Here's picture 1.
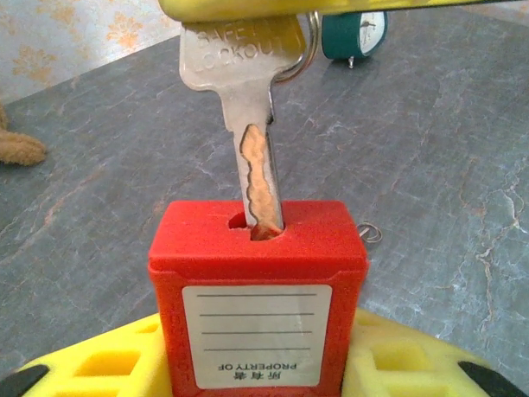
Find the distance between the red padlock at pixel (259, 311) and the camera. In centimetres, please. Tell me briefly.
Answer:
Maybe 6.5 centimeters.
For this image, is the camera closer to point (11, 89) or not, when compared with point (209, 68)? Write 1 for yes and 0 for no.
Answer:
0
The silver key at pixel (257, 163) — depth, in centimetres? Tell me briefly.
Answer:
It's roughly 6.6 centimeters from the lens.
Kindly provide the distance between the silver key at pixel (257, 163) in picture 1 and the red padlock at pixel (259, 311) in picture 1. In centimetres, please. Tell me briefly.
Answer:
~2.8 centimeters
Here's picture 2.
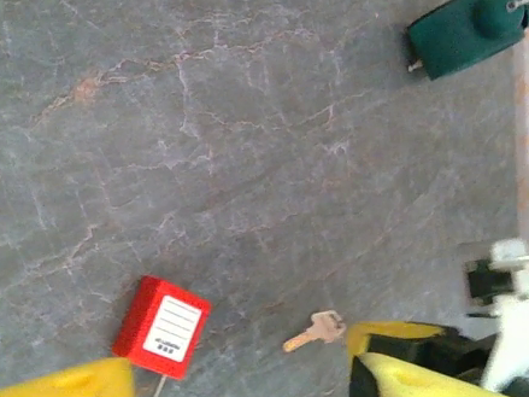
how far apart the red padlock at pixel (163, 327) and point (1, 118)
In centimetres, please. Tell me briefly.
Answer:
Somewhere around 13.1 centimeters.
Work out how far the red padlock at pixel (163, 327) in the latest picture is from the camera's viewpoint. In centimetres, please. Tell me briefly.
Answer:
I'd say 24.8 centimeters.
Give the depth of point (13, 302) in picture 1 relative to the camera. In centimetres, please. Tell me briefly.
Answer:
The camera is 27.2 centimeters from point (13, 302) in picture 1.
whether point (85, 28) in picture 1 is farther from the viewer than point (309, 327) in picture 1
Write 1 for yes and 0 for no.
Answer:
1
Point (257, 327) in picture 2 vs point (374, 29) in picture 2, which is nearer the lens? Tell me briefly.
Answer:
Point (257, 327) in picture 2 is closest.
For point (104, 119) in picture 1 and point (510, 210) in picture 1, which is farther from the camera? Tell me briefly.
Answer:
Point (104, 119) in picture 1 is further away.
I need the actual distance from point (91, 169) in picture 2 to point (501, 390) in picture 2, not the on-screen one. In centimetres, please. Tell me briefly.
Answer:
approx 23.9 centimeters
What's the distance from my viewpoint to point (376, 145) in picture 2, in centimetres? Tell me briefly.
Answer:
I'd estimate 41.4 centimeters.
